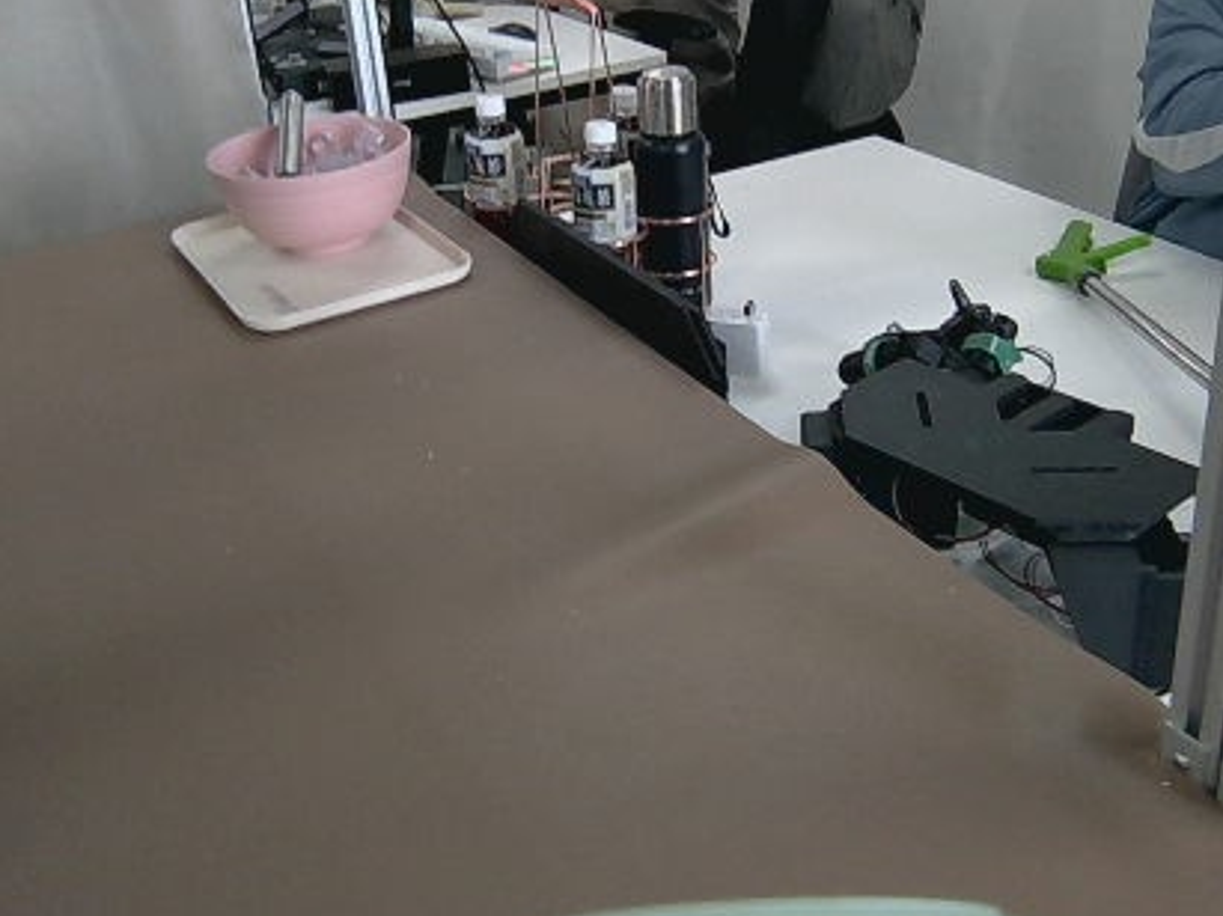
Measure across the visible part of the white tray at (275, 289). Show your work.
Real size ≈ 26.5 cm
Edges: (202, 275), (469, 266)
Size in pixels = √((469 − 202)² + (275 − 266)²) = 267 px
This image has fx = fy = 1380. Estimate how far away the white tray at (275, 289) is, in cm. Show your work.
Depth = focal length × real size ÷ size in pixels = 1380 × 26.5 ÷ 267 = 137.0 cm
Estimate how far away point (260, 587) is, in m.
0.859
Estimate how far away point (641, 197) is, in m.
1.358
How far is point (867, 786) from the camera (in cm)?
66.9
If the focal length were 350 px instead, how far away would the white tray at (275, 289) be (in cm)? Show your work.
Depth = focal length × real size ÷ size in pixels = 350 × 26.5 ÷ 267 = 34.7 cm
